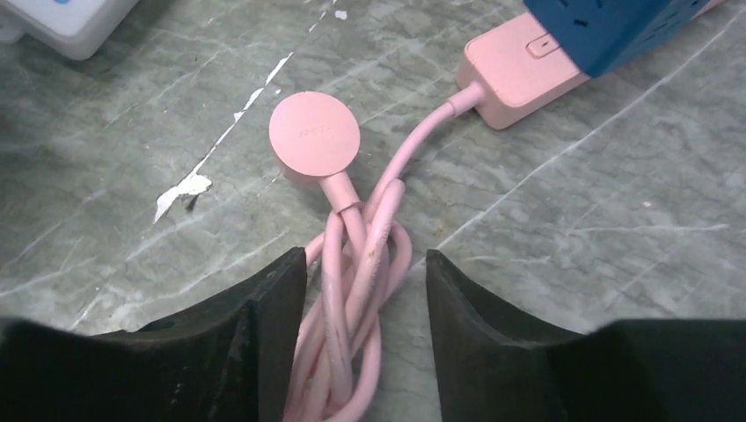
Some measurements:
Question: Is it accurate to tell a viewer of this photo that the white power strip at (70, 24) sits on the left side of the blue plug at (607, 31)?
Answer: yes

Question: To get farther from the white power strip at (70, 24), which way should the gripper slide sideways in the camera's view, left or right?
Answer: right

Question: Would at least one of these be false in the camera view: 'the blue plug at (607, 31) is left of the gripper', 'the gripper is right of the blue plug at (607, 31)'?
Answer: yes

